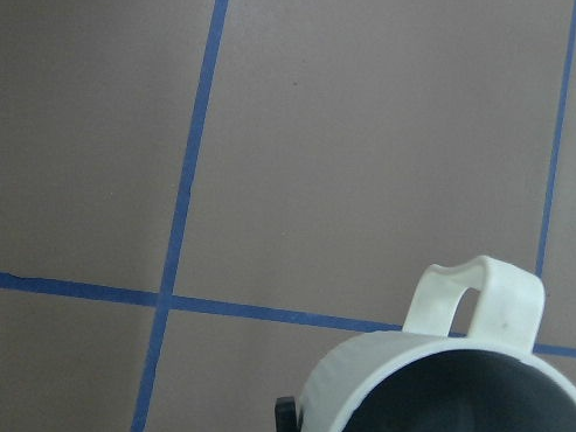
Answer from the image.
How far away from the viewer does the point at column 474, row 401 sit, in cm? 22.7 centimeters.
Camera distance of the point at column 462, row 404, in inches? 9.1 inches.
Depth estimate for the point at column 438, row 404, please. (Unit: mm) 233 millimeters.
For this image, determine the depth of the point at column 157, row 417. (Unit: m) 0.389 meters.
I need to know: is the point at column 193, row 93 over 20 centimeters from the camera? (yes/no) Yes.
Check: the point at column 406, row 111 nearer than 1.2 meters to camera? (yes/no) Yes.
